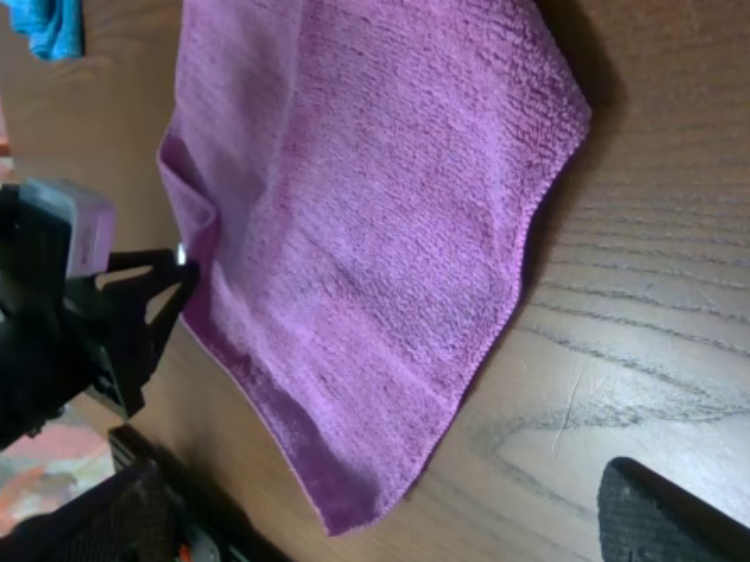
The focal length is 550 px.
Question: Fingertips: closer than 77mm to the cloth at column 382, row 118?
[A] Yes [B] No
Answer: B

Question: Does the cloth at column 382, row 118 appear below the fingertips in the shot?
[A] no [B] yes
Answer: A

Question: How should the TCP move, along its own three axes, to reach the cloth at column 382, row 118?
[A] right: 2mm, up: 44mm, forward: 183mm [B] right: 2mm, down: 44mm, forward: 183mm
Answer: A

